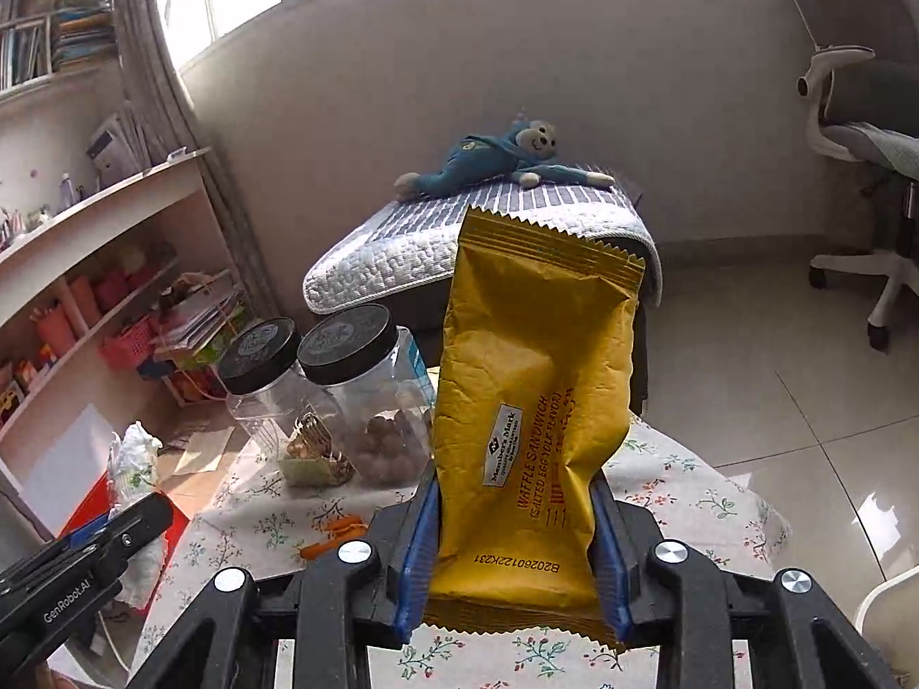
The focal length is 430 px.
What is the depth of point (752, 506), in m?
0.318
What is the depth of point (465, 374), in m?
0.109
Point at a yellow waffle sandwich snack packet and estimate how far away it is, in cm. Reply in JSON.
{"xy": [535, 401], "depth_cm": 11.1}
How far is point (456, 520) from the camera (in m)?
0.102
